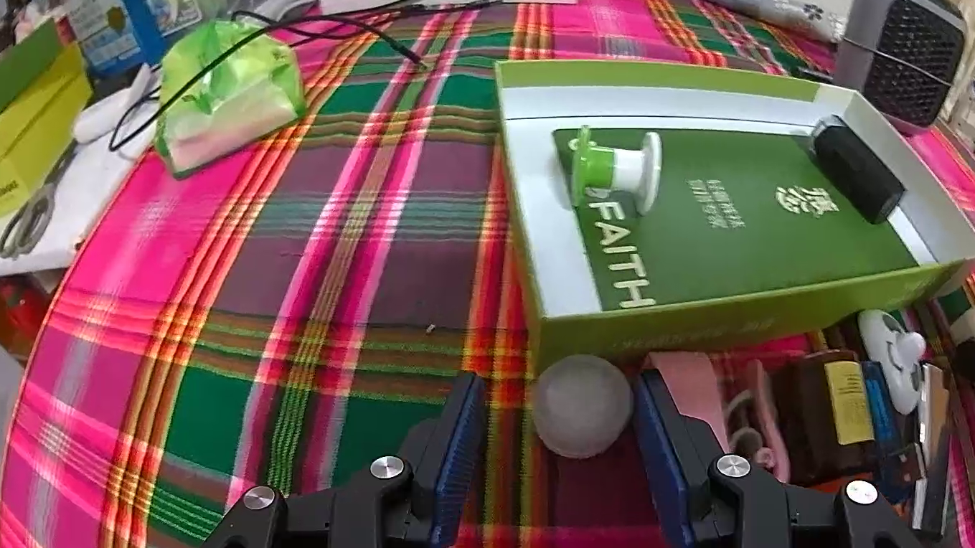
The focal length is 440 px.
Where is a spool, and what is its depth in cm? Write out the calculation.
Location: (597, 167)
Endpoints: (572, 166), (660, 174)
Span in the image = sqrt((660 - 572)**2 + (174 - 166)**2) = 88 px
Actual span ~ 3.3 cm
Depth = focal length * actual span / span in the image = 440 * 3.3 / 88 = 16.5 cm
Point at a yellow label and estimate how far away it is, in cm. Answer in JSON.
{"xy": [844, 374], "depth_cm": 10.8}
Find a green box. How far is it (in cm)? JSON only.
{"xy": [780, 270], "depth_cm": 17.1}
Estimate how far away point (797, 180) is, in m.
0.212
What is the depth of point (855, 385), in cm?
10.6
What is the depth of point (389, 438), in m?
0.120
